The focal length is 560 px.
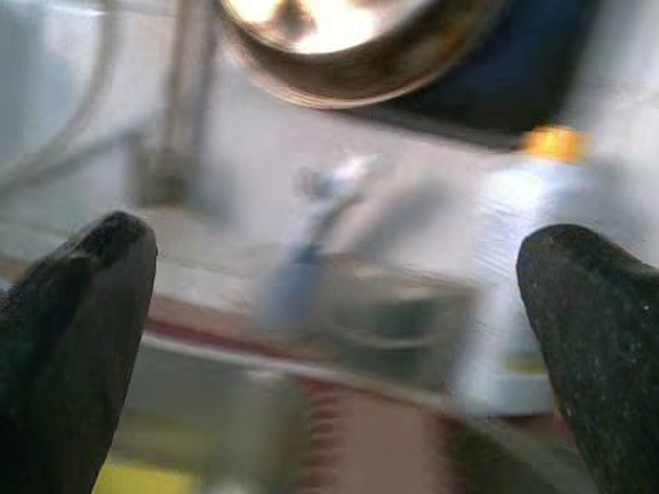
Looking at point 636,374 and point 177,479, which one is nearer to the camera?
point 636,374

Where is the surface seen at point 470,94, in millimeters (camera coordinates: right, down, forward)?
(117, -128, 467)

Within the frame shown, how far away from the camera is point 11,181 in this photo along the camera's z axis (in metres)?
0.555

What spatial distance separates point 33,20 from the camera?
0.529 meters

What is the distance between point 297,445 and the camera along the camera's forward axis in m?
0.413

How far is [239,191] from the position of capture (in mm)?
541

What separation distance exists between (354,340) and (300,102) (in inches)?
8.72

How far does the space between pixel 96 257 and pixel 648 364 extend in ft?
0.238

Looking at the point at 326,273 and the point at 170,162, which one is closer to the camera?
the point at 326,273

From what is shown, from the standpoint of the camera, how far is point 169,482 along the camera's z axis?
481 millimetres

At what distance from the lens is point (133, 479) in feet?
1.564

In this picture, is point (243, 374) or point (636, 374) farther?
point (243, 374)

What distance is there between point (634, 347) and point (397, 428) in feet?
1.162

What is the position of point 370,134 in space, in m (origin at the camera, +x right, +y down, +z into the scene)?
(0.039, -0.106, 0.522)

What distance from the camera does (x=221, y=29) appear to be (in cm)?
50.9

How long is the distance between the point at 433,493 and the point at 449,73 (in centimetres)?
31.3

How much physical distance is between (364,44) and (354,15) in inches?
0.92

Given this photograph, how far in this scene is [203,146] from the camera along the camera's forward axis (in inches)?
21.06

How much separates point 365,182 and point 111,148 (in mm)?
269

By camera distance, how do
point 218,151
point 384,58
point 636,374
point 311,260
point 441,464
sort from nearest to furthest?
point 636,374 < point 441,464 < point 384,58 < point 311,260 < point 218,151

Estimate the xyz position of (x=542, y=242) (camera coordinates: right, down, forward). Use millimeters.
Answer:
(37, -1, 99)

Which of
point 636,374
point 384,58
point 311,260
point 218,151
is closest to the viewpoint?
point 636,374

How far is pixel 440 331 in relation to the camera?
0.443 meters
